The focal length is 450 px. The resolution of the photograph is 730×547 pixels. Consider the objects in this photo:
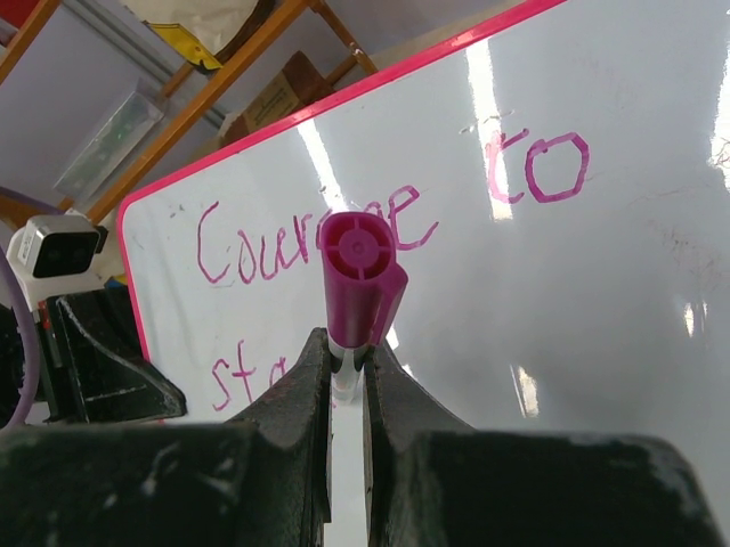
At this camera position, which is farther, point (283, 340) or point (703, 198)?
point (283, 340)

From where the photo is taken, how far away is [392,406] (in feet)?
0.285

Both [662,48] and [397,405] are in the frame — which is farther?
[662,48]

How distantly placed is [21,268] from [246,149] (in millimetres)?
211

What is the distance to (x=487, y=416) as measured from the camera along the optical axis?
0.179 meters

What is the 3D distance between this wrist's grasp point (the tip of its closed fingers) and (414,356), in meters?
0.053

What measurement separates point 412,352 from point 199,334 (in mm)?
151

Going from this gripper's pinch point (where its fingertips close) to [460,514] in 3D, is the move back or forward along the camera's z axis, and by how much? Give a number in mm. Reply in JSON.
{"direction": "back", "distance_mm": 116}

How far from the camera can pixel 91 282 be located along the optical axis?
35.0cm

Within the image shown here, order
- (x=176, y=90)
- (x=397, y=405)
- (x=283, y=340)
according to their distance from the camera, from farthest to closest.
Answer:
(x=176, y=90) → (x=283, y=340) → (x=397, y=405)

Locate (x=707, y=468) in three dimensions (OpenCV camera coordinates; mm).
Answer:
(108, 60, 139)

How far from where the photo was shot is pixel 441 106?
0.174m

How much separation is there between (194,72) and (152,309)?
0.345 m

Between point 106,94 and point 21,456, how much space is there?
0.856 metres

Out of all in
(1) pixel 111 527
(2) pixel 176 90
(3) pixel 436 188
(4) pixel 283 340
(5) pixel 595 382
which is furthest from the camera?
(2) pixel 176 90

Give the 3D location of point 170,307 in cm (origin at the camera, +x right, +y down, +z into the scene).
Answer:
(-12.8, 2.0, 29.2)

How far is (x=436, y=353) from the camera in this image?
18.8 cm

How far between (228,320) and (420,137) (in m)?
0.154

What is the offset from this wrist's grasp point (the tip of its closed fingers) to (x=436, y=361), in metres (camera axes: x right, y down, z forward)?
(0.034, 0.015, 0.039)

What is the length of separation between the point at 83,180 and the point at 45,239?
0.270m

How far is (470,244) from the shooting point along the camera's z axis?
174mm

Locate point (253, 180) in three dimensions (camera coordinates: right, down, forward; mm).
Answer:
(-59, -51, 235)

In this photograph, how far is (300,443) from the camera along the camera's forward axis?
65 millimetres

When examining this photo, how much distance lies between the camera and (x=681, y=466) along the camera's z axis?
0.110 feet

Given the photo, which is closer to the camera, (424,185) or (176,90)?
(424,185)

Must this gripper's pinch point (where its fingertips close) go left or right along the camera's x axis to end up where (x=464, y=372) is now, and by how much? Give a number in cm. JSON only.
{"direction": "right", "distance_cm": 4.4}

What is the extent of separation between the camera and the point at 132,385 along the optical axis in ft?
1.013
